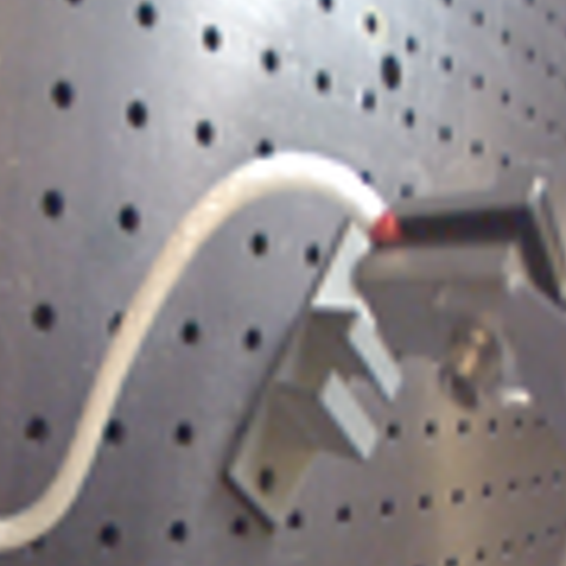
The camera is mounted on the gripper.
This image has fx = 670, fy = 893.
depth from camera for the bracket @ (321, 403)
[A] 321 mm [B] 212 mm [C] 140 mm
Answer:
[B] 212 mm
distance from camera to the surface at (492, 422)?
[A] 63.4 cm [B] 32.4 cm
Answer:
[B] 32.4 cm
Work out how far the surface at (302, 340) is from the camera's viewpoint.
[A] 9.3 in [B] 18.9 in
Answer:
[A] 9.3 in
